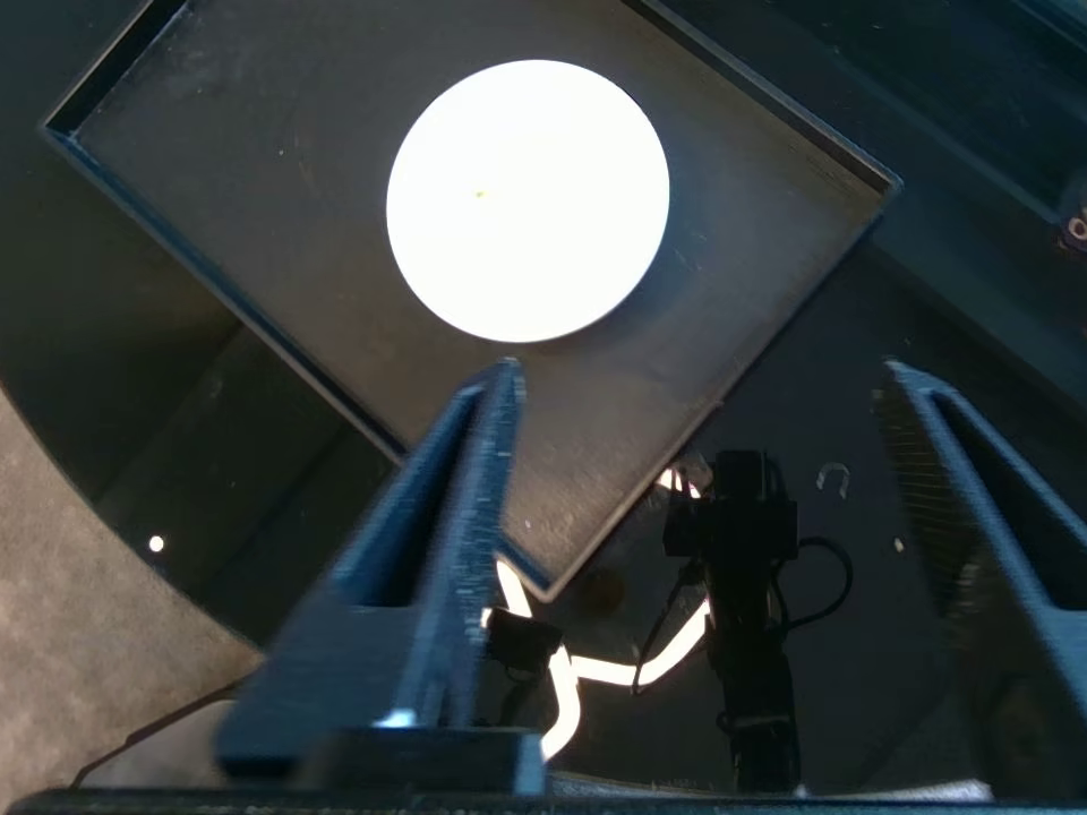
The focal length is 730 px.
Is the dish's width under 9 centimetres? Format: JSON

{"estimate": false}

